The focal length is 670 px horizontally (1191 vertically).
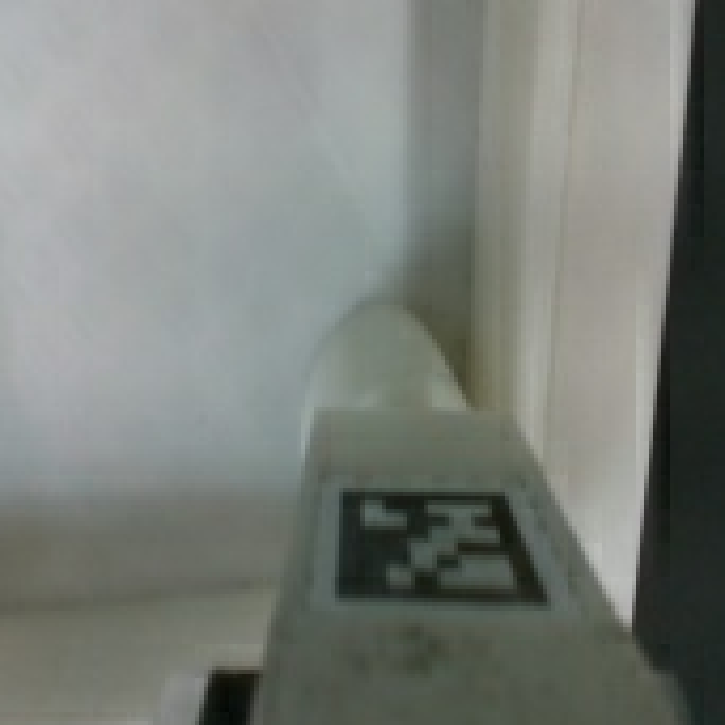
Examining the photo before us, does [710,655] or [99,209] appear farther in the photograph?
[710,655]

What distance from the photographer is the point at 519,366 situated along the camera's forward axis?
0.117m

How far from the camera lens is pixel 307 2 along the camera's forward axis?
0.408 ft

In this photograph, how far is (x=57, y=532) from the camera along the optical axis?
0.439ft

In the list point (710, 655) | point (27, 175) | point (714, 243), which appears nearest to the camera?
point (27, 175)

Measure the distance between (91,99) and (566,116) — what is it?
83 millimetres

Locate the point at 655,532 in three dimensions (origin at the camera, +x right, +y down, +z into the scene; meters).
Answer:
(0.071, 0.023, 0.161)

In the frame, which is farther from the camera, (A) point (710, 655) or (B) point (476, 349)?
(A) point (710, 655)

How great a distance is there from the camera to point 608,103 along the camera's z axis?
0.111 meters

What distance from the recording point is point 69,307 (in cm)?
12.7

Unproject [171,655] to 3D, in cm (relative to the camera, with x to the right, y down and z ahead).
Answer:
(-3.7, 3.2, 12.9)

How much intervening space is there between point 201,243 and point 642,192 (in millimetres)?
80

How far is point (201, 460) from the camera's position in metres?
0.136

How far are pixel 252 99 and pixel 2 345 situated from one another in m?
0.053

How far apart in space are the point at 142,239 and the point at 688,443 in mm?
125

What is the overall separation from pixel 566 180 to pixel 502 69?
0.019 m

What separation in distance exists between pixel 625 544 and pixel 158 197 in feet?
0.314

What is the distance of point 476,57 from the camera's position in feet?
0.432

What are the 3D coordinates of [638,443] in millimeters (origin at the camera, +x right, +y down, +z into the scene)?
(51, 8, 124)

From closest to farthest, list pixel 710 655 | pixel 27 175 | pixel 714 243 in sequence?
pixel 27 175
pixel 714 243
pixel 710 655

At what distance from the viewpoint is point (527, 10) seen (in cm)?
11.1

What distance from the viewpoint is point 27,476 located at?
0.429ft
